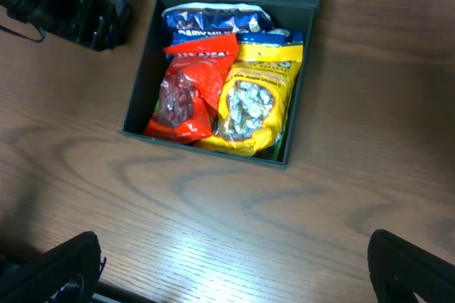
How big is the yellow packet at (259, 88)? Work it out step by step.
Real size: about 14.1 cm
Endpoints: (231, 152), (279, 47)
Size in pixels = sqrt((279 - 231)^2 + (152 - 47)^2) = 115 px
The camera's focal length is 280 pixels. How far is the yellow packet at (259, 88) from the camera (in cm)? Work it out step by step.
Depth = focal length * real size / size in pixels = 280 * 14.1 / 115 = 34.3 cm
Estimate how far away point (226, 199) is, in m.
0.37
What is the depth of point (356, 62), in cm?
36.6
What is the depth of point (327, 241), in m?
0.34
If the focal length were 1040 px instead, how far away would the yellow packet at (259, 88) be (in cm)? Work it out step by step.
Depth = focal length * real size / size in pixels = 1040 * 14.1 / 115 = 127.5 cm
